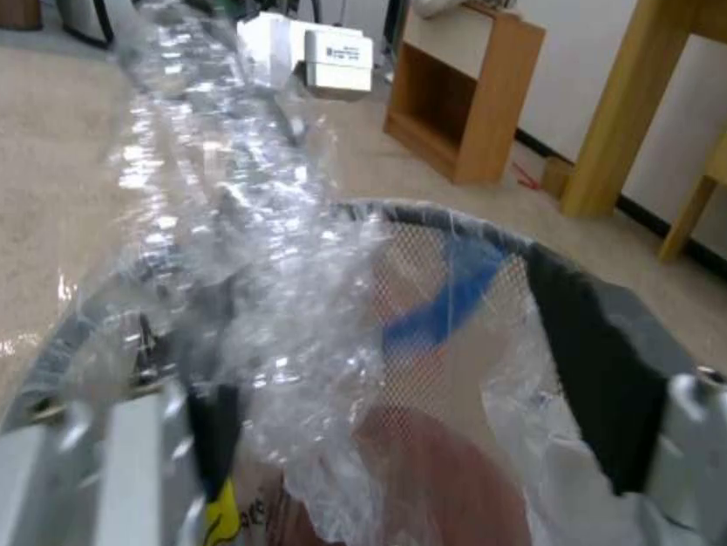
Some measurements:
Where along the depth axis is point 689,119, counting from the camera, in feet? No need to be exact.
5 ft.
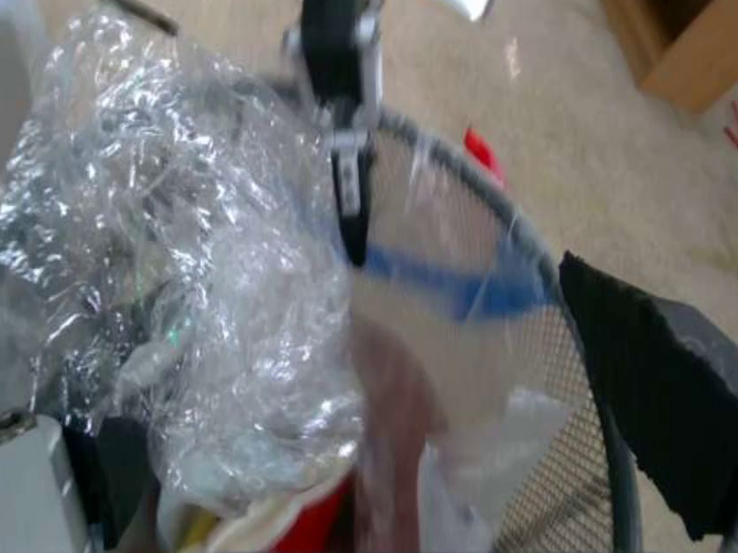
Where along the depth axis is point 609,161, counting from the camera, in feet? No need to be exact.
3 ft.
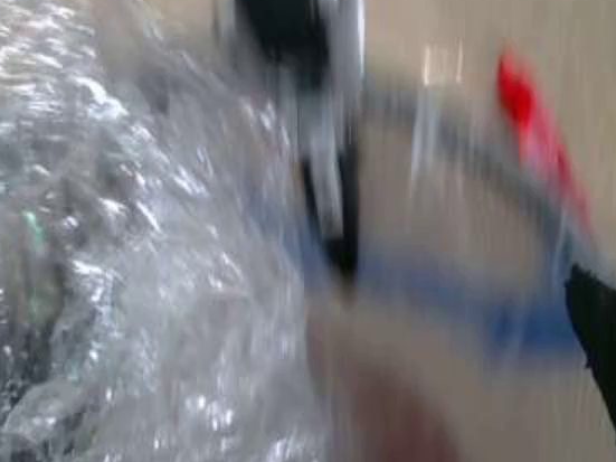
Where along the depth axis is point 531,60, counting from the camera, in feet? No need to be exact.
3 ft.
